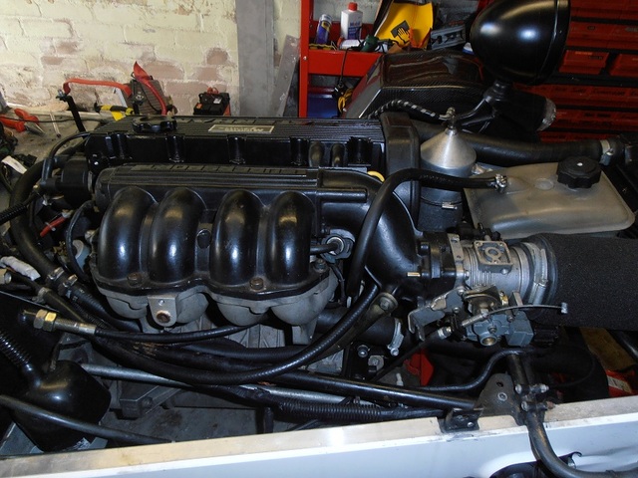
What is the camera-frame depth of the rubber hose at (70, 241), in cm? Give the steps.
Opposite edges: (85, 201), (82, 280)
Actual span across the line of sight ≈ 10.9 cm
Apparent span = √((85 − 82)² + (280 − 201)²) = 79 px
Focal length ≈ 440 px
Distance from the camera = focal length × actual span / apparent span = 440 × 10.9 / 79 = 60.7 cm
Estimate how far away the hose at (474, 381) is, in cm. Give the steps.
Opposite edges: (437, 392), (525, 351)
Actual span across the line of sight ≈ 13.5 cm
Apparent span = √((525 − 437)² + (392 − 351)²) = 97 px
Distance from the camera = focal length × actual span / apparent span = 440 × 13.5 / 97 = 61.2 cm
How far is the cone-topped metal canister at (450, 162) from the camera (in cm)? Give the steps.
Opposite edges: (448, 126), (446, 230)
Actual span across the line of sight ≈ 17.7 cm
Apparent span = √((448 − 446)² + (230 − 126)²) = 104 px
Distance from the camera = focal length × actual span / apparent span = 440 × 17.7 / 104 = 74.9 cm
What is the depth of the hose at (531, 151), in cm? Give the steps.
Opposite edges: (419, 138), (625, 159)
Actual span across the line of sight ≈ 35.5 cm
Apparent span = √((625 − 419)² + (159 − 138)²) = 207 px
Distance from the camera = focal length × actual span / apparent span = 440 × 35.5 / 207 = 75.5 cm
